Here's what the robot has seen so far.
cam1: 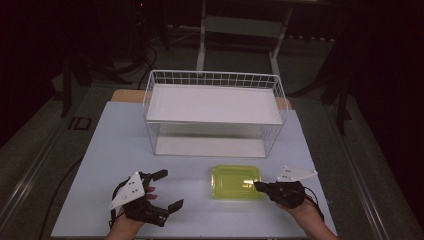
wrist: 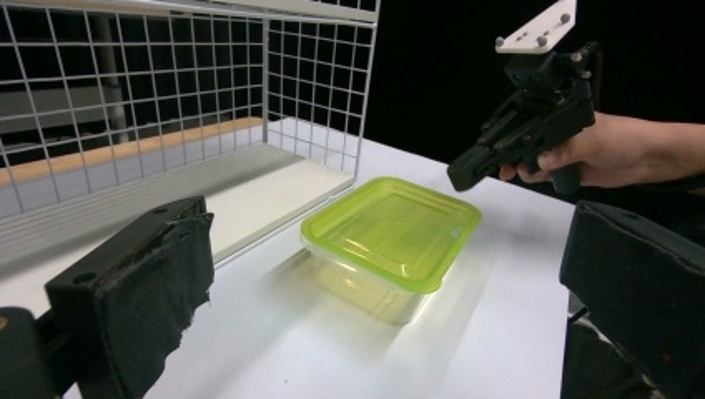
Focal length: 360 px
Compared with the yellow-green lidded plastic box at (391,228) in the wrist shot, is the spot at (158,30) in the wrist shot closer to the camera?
No
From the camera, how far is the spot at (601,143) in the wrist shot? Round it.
31 centimetres
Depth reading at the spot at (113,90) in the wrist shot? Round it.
46 centimetres
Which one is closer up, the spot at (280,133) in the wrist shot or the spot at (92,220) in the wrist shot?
The spot at (92,220) in the wrist shot
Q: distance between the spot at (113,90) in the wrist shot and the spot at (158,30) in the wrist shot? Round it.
10 centimetres
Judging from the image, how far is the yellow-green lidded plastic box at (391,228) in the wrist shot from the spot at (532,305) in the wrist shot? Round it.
14 centimetres
